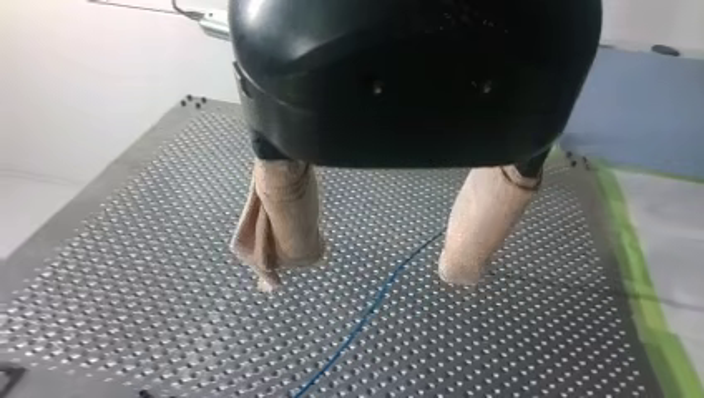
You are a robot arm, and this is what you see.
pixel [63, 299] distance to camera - 585 millimeters.
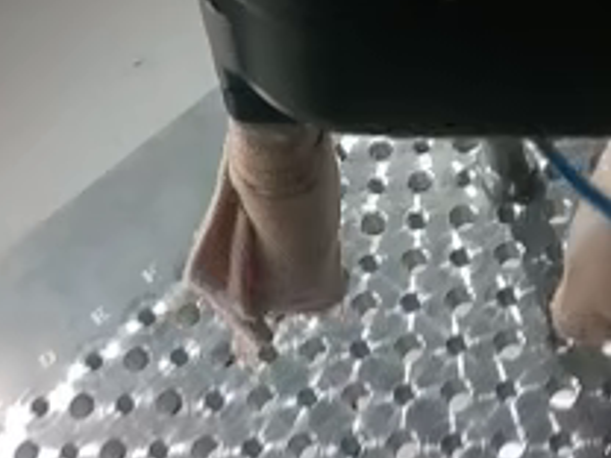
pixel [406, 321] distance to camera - 255 millimeters.
